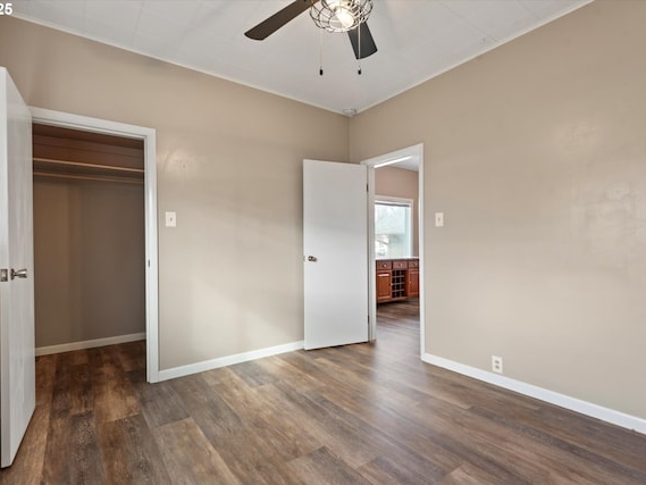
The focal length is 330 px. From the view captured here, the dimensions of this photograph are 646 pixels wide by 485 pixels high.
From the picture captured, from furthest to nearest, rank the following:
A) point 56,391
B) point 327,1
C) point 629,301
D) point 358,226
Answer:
point 358,226, point 56,391, point 629,301, point 327,1

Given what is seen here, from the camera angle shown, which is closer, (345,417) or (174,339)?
(345,417)

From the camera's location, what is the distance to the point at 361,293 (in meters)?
3.88

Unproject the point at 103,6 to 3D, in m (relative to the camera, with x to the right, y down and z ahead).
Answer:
(-1.45, -1.57, 2.22)

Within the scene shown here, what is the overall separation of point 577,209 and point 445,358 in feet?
5.35

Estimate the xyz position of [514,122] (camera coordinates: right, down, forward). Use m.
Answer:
(1.48, -0.93, 2.57)

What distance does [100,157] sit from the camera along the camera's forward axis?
3.74 meters

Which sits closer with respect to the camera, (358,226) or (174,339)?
(174,339)

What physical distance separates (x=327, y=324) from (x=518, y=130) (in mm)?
2543

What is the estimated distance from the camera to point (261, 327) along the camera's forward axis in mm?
3391

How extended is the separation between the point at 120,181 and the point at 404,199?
16.6 ft

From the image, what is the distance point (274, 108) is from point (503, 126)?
218 centimetres

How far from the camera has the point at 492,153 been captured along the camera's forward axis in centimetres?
272

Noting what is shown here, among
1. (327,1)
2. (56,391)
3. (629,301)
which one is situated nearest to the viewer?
(327,1)

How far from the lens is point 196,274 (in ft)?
9.91

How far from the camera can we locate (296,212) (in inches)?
144

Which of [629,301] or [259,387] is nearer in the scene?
[629,301]

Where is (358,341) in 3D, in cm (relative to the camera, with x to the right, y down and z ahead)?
(40, 114, 384)

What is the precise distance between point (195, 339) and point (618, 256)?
3220mm

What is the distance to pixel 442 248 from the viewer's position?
309 centimetres

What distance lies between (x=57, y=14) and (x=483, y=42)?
10.2ft

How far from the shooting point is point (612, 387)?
2112mm

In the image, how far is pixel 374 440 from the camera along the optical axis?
1944 mm
